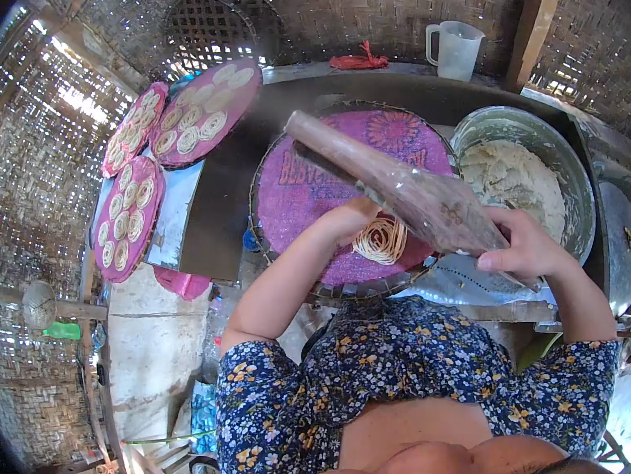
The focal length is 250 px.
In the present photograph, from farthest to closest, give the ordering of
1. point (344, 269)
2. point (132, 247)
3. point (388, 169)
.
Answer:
point (132, 247) > point (344, 269) > point (388, 169)

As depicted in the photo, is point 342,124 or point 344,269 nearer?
point 344,269

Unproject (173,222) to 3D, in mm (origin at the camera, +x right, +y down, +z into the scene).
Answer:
(-314, -32, 491)

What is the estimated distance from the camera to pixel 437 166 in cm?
38.8

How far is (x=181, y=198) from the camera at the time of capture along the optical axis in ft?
1.635

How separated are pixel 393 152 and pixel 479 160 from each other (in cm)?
29.2

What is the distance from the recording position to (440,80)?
1.790 feet

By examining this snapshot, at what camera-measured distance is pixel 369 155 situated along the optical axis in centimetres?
19.8

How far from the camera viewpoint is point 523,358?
2.888ft

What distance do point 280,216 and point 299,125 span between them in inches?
10.23

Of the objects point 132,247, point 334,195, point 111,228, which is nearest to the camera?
point 334,195

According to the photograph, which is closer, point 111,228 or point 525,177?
point 525,177

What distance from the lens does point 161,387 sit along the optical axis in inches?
40.75

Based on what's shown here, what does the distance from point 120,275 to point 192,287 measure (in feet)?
0.849

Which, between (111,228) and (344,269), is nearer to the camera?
(344,269)

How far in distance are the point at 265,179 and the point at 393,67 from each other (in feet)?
1.722

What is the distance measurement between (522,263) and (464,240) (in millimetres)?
69

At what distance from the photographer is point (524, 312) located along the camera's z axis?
0.441m

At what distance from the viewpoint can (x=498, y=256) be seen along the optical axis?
7.44 inches

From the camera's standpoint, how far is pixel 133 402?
82.1 centimetres

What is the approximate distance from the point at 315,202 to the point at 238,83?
0.371m

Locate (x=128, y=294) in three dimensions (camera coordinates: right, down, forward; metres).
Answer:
(-0.866, 0.260, 0.897)

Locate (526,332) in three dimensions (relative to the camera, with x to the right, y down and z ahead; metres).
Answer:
(1.100, 0.510, 0.899)
